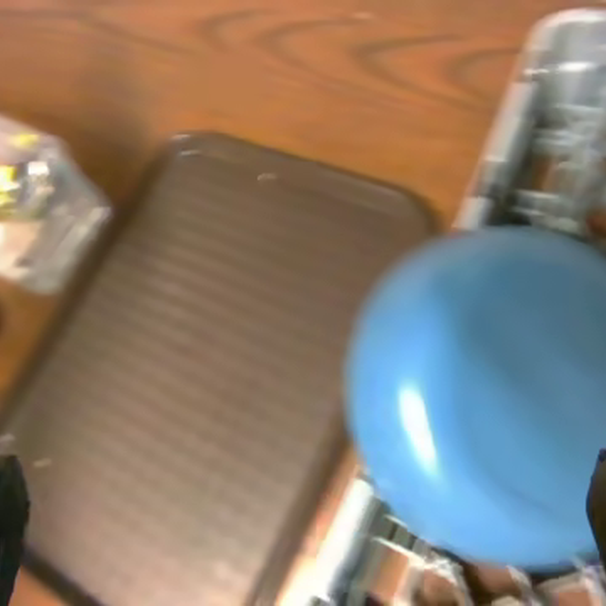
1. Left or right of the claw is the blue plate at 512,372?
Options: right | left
right
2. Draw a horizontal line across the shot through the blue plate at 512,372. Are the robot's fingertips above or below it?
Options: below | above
below
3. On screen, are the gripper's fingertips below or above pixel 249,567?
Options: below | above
above
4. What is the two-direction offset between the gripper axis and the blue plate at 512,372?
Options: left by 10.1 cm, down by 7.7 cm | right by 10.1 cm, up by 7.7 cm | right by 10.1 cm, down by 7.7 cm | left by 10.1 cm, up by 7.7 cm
right by 10.1 cm, down by 7.7 cm
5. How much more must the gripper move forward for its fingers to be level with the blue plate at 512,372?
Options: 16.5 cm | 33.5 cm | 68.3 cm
16.5 cm
